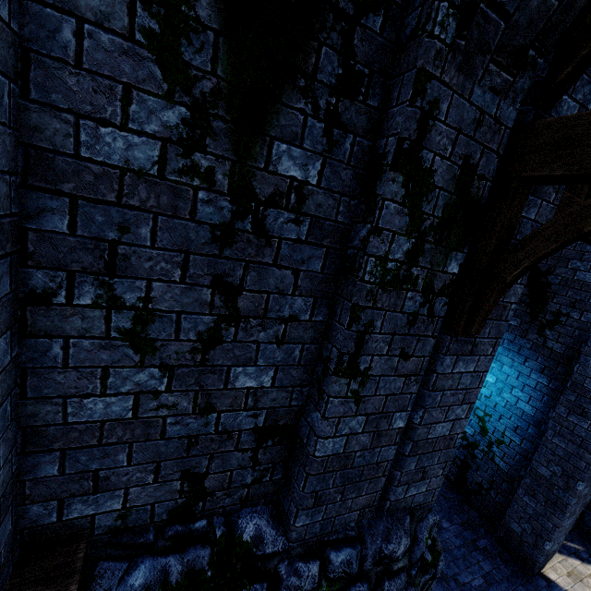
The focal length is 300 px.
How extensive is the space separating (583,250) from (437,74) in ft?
22.0

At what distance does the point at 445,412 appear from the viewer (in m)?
2.95

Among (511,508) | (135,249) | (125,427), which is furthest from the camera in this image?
(511,508)

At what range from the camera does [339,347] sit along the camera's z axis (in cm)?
218

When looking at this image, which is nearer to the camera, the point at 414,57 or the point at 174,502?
the point at 414,57

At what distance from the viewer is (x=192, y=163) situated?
65.4 inches

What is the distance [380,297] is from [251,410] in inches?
52.5

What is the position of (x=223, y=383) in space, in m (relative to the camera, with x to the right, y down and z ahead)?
(-0.53, 0.65, 2.17)

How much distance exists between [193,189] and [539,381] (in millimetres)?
8133

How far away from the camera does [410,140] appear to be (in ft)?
6.06

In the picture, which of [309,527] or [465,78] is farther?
[309,527]

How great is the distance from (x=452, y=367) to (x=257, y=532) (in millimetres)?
2279

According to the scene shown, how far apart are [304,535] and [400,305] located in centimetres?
222

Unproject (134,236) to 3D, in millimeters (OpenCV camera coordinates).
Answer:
(-904, -329, 1657)

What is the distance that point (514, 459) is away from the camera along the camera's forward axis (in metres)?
6.85

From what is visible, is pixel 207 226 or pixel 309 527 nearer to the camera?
pixel 207 226

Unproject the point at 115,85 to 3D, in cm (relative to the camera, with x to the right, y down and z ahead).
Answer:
(-87, -102, 143)

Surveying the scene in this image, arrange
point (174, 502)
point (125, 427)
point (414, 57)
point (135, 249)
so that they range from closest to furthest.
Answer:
point (135, 249)
point (414, 57)
point (125, 427)
point (174, 502)

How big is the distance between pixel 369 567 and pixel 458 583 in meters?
4.74

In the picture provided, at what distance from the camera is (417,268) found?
220 cm

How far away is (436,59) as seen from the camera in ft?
5.74

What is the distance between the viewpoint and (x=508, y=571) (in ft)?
20.2

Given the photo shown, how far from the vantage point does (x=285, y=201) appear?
1.94 metres
